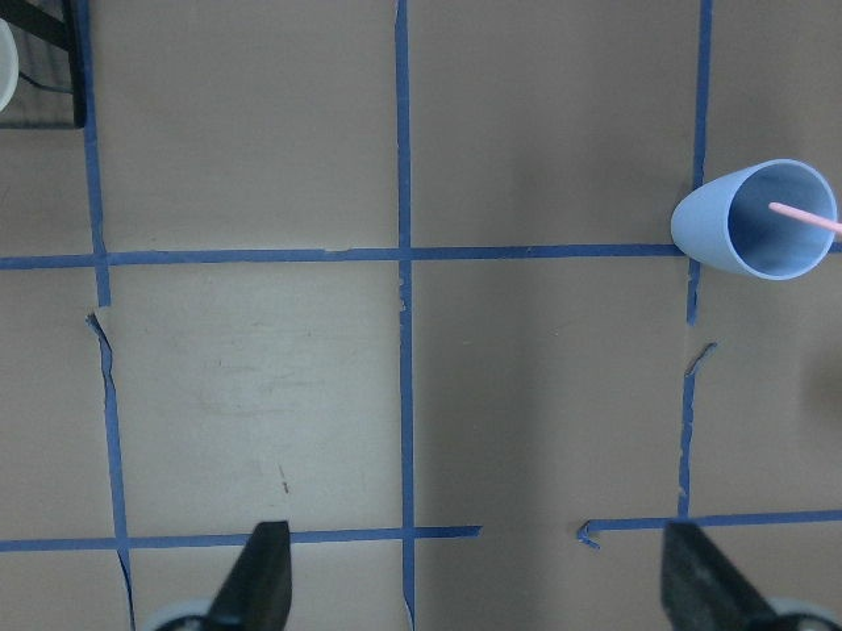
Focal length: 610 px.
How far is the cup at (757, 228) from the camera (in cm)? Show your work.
Real span ≈ 7.8 cm
Opposite edges: (739, 171), (773, 279)
Apparent span = sqrt((773 - 739)^2 + (279 - 171)^2) = 113 px
Depth = focal length * real span / apparent span = 610 * 7.8 / 113 = 42.1 cm
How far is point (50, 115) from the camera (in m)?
0.463
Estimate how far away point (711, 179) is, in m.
0.501
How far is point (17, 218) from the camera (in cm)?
47.5
